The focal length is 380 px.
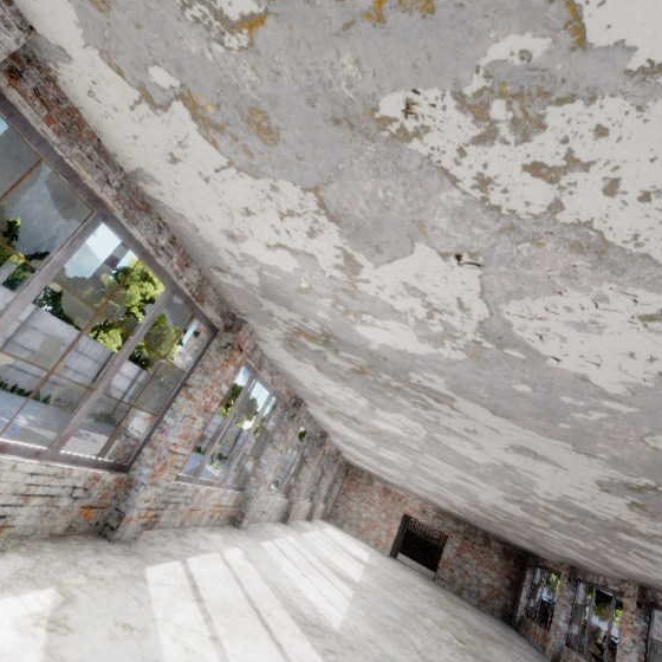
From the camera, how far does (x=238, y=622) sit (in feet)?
14.5

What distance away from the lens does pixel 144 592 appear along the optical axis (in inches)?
156

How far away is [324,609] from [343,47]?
299 inches

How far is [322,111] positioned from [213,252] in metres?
2.47

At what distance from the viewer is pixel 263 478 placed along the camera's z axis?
9.05 m

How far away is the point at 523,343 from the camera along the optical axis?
110 inches

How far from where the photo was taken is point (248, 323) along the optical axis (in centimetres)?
573

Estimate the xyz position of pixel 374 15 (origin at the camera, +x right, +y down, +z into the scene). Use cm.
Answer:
(16, -114, 132)

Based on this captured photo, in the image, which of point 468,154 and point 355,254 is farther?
point 355,254

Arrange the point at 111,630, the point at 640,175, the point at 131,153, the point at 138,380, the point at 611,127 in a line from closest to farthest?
the point at 611,127 → the point at 640,175 → the point at 131,153 → the point at 111,630 → the point at 138,380

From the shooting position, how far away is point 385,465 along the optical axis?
14.2 m

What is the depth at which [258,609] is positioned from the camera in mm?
5054

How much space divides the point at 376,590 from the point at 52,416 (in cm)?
1519

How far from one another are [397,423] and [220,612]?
396cm

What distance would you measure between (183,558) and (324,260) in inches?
189

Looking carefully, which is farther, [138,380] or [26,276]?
[138,380]

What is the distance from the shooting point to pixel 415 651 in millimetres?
6859

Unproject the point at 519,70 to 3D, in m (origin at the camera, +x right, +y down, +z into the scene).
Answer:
(0.65, -0.90, 1.28)

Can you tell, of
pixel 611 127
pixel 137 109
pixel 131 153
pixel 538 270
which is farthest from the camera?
pixel 131 153

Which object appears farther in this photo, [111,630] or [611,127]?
[111,630]

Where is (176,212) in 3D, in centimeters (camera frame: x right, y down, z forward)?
(-145, -113, 347)

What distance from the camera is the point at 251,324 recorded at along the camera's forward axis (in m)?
5.73

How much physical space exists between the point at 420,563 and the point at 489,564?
821 centimetres
